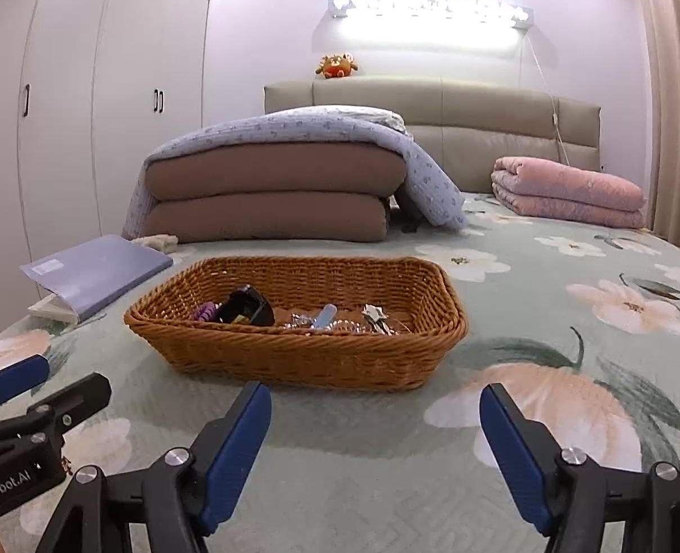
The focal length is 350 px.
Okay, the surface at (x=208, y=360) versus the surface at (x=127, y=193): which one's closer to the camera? surface at (x=208, y=360)
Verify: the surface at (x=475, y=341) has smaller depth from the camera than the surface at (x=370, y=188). yes
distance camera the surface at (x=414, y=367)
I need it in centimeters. 24.1
